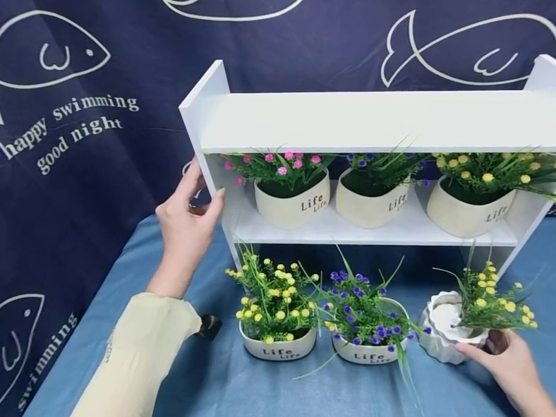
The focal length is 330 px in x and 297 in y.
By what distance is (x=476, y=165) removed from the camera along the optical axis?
0.38 metres

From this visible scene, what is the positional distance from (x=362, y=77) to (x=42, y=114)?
1.598ft

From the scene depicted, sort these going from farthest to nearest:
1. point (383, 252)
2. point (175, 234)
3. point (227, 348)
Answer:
point (383, 252)
point (227, 348)
point (175, 234)

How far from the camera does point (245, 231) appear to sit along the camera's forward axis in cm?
49.0

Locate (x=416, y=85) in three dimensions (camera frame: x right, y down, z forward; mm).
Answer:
(205, -203, 468)

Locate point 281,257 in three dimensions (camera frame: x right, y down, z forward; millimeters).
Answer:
(8, 106, 652)

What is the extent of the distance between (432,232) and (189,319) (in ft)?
1.11

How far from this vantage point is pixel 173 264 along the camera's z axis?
384 millimetres

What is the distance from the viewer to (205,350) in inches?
21.40

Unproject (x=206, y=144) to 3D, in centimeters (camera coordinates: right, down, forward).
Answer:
(-7.6, -7.6, 36.3)

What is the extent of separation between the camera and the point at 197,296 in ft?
2.06

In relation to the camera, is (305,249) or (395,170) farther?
(305,249)

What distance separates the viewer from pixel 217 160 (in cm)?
39.8

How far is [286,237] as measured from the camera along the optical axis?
0.47 metres

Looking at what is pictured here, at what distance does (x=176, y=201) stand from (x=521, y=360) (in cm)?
46.6

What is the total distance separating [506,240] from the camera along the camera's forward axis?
0.43 meters

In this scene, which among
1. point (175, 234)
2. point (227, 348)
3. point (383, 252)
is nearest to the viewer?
point (175, 234)

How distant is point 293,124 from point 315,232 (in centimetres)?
17.3

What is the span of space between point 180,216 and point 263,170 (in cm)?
11.2

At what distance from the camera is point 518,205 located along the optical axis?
1.409ft

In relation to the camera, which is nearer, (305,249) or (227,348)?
(227,348)

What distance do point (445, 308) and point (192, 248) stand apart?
392mm
